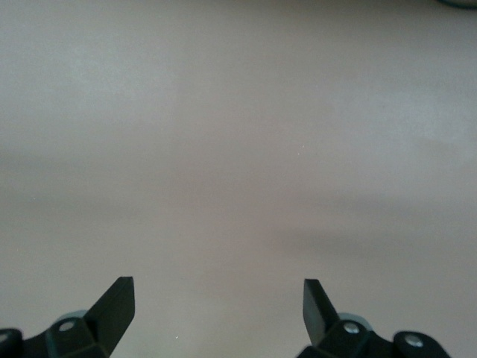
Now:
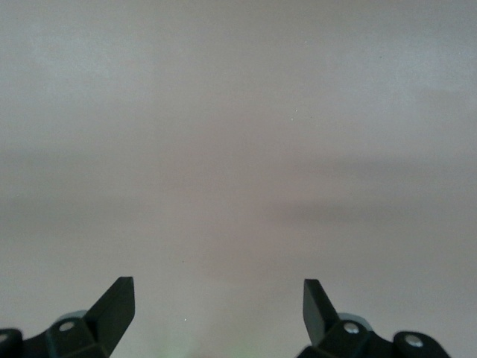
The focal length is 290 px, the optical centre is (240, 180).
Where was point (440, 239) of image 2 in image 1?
[430, 281]
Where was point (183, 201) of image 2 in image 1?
[189, 219]
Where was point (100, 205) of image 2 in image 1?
[110, 216]
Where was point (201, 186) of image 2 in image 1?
[208, 208]
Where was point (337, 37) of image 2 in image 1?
[346, 85]
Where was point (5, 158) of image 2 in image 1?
[30, 163]
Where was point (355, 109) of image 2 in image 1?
[357, 150]
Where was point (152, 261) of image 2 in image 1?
[152, 275]
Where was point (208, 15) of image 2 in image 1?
[231, 55]
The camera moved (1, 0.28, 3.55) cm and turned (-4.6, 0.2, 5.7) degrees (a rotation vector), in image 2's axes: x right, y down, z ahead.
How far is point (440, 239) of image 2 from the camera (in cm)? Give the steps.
Match in image 1: (430, 281)
Lens distortion: small
Corrected for the turn = (430, 281) rotated by (4.6, -0.2, -5.7) degrees = (432, 237)
Parallax in x = 432 - 440 = -8 px, too small to triangulate
Estimated depth ≈ 57.0 cm
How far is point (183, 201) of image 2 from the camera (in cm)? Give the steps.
Match in image 1: (189, 219)
Lens distortion: small
Corrected for the turn = (189, 219) rotated by (4.6, -0.2, -5.7) degrees = (191, 200)
Parallax in x = 191 - 183 = 8 px, too small to triangulate
Estimated depth ≈ 54.2 cm
